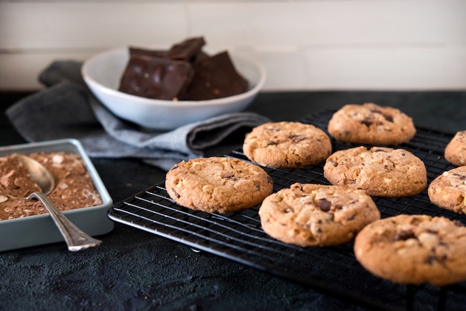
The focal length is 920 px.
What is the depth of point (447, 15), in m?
0.94
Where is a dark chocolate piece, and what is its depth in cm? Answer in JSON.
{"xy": [155, 77], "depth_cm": 84.2}
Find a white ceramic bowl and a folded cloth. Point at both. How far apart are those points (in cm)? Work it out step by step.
White ceramic bowl: at (162, 110), depth ≈ 82.4 cm
Folded cloth: at (113, 130), depth ≈ 85.4 cm
Difference across the image ≈ 5.1 cm
Depth difference = 85.4 - 82.4 = 3.0 cm
Straight-line distance = √(difference across the image² + depth difference²) = √(5.1² + 3.0²) = 5.9 cm
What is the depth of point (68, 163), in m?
0.77
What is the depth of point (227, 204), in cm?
64.2
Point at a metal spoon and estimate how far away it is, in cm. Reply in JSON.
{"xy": [54, 213], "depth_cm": 67.0}
